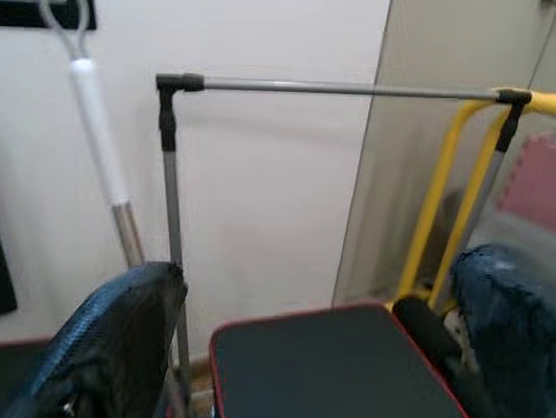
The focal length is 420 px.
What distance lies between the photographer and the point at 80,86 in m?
0.383

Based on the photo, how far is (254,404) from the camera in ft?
1.621

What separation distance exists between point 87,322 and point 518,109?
89.9 cm

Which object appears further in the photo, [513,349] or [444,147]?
[444,147]

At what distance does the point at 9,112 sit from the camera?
0.628 meters

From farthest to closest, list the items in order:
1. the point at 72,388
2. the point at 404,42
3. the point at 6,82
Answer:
1. the point at 404,42
2. the point at 6,82
3. the point at 72,388

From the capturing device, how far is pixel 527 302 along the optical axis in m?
0.074

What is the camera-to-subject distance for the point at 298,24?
0.770 metres

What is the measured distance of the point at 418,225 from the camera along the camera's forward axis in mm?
1157

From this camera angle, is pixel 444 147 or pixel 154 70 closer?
pixel 154 70

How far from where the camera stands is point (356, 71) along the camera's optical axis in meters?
0.864

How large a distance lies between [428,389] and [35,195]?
664 millimetres

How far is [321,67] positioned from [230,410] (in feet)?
2.054

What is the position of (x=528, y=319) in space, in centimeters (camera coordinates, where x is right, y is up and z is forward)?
(4.3, -1.9, 7.4)

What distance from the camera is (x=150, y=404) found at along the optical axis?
0.085m

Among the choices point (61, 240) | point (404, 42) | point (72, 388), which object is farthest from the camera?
point (404, 42)

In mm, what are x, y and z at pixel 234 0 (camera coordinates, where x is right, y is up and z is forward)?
(-73, 344, 699)

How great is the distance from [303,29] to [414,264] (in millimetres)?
729

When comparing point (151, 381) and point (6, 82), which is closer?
point (151, 381)

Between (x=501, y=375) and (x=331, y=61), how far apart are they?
818 millimetres

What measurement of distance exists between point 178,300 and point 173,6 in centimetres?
66.7

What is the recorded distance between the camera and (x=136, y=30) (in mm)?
652

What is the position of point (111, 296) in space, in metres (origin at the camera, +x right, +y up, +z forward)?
(-0.031, -0.016, 0.078)
